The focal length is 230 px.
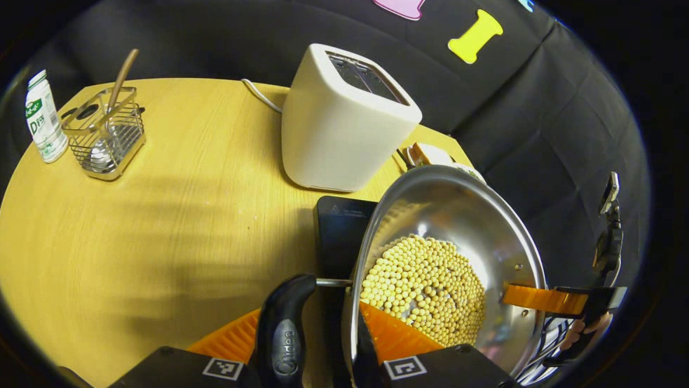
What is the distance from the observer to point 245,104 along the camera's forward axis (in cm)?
36.0

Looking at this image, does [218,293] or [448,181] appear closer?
[218,293]

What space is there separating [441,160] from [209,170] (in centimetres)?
40.2

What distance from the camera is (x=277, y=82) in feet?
1.590

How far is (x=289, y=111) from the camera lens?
0.991 ft

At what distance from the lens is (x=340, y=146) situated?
0.740 feet

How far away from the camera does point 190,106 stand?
1.000ft

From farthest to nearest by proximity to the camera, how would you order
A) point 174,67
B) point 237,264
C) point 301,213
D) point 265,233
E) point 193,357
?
point 174,67 > point 301,213 > point 265,233 > point 237,264 > point 193,357

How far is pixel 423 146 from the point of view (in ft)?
1.406

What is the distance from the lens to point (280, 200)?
26.8cm

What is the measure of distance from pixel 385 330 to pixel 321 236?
12.3 centimetres

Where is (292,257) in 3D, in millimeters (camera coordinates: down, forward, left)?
(78, 229, 55)

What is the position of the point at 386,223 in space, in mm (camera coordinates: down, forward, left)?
(31, 205, -40)

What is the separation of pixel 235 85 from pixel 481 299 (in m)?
0.621

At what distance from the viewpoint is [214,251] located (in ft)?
0.637

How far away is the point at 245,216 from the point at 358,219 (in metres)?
0.127

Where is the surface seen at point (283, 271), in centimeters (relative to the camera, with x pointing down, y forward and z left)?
(9.2, 21.4, 6.2)

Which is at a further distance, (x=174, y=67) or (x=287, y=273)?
(x=174, y=67)

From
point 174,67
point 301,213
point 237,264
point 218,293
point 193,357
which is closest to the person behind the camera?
point 193,357

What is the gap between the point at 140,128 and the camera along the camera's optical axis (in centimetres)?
19.7

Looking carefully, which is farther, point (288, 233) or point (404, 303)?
point (288, 233)

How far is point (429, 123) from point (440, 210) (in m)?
0.640

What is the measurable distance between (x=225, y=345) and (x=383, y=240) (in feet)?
0.568
